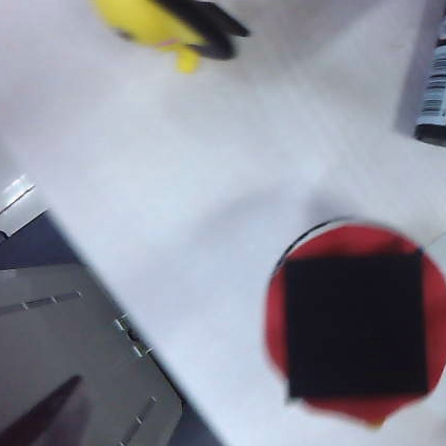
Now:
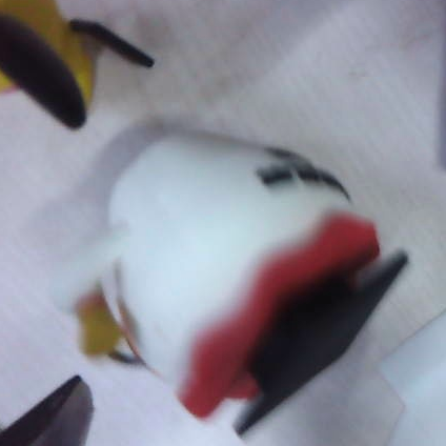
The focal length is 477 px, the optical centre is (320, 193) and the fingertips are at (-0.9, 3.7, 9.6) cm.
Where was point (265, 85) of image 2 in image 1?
[327, 52]
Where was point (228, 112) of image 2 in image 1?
[298, 72]
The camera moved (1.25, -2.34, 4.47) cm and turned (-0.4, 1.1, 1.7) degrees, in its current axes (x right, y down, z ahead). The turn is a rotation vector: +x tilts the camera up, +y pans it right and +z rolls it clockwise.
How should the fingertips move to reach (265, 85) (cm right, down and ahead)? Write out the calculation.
In image 1: (327, 52)
Lens distortion: small
With the camera's turn undone = (327, 52) rotated by (0.4, -1.1, -1.7) degrees = (314, 48)
Parallax in x = 314 - 265 = 49 px
Pixels from centre = 314 - 320 = -6 px
Depth = (focal length · move right - pixels from centre · move ahead) / parallax = (477 · 1.25 - (-6) · 4.47) / 49 = (596.25 - (-26.82)) / 49 = 623.07 / 49 = 12.7 cm
Right of the camera = (x - centre x) · depth / focal length = (265 - 320) · 12.7 / 477 = -1.5 cm
Down from the camera = (y - centre y) · depth / focal length = (85 - 193) · 12.7 / 477 = -2.9 cm
From the fingertips = (right, down, depth) - fingertips = (-1.5, -2.9, 12.7) - (-0.9, 3.7, 9.6) = (-0.6, -6.6, 3.1) cm
If I closed now, would that point be between the fingertips? no
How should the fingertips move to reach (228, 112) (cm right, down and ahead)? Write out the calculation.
In image 1: (298, 72)
Lens distortion: small
With the camera's turn undone = (298, 72) rotated by (0.4, -1.1, -1.7) degrees = (285, 69)
Parallax in x = 285 - 228 = 57 px
Pixels from centre = 285 - 320 = -35 px
Depth = (focal length · move right - pixels from centre · move ahead) / parallax = (477 · 1.25 - (-35) · 4.47) / 57 = (596.25 - (-156.45)) / 57 = 752.7 / 57 = 13.2 cm
Right of the camera = (x - centre x) · depth / focal length = (228 - 320) · 13.2 / 477 = -2.5 cm
Down from the camera = (y - centre y) · depth / focal length = (112 - 193) · 13.2 / 477 = -2.2 cm
From the fingertips = (right, down, depth) - fingertips = (-2.5, -2.2, 13.2) - (-0.9, 3.7, 9.6) = (-1.6, -5.9, 3.6) cm
If I closed now, would that point be between the fingertips? no
